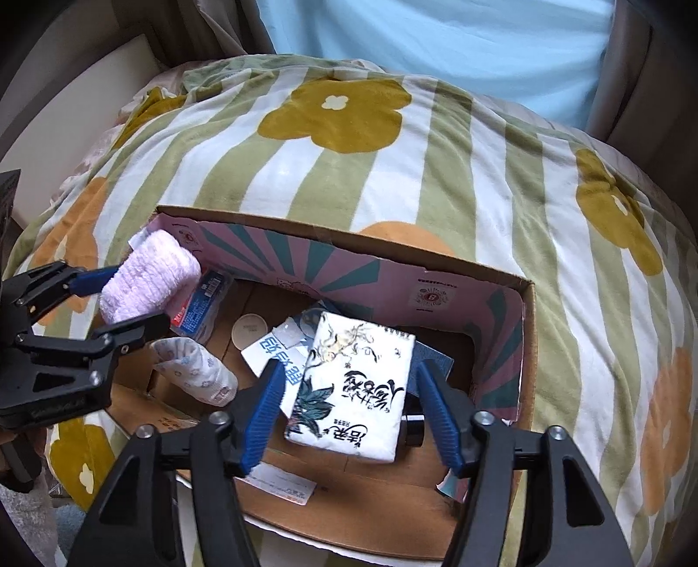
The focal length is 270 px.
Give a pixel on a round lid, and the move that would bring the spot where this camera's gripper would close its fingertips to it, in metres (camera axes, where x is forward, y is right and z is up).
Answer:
(249, 331), offset (0.081, -0.086, 0.007)

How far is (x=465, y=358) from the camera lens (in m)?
0.209

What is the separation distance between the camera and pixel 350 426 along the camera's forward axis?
0.100 metres

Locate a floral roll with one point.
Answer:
(191, 366)

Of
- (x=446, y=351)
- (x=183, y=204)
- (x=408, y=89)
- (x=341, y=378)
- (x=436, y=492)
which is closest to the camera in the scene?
(x=341, y=378)

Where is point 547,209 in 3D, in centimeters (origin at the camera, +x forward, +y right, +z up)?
(29.3, 27.7, 12.2)

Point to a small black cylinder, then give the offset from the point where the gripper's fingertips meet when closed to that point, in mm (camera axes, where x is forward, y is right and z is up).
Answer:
(415, 429), offset (39, 43, -57)

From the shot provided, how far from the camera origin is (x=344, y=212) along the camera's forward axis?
273 mm

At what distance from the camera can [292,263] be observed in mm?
197

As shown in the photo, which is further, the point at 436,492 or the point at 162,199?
the point at 162,199

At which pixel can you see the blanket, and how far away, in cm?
(436, 174), 30.5 cm

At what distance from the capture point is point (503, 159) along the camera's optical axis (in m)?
0.331

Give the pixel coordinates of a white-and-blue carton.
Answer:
[279,357]

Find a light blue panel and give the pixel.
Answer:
(436, 39)

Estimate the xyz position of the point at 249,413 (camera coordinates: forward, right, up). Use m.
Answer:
(0.078, -0.034, -0.039)

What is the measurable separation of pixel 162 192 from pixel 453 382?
1.352ft

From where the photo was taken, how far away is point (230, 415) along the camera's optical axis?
7.5 centimetres

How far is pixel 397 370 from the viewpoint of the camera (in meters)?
0.114

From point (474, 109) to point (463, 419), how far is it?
51.4cm

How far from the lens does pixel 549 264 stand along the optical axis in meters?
0.258

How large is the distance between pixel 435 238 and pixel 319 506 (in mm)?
252

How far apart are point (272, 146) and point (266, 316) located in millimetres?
250

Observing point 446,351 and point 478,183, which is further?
point 478,183
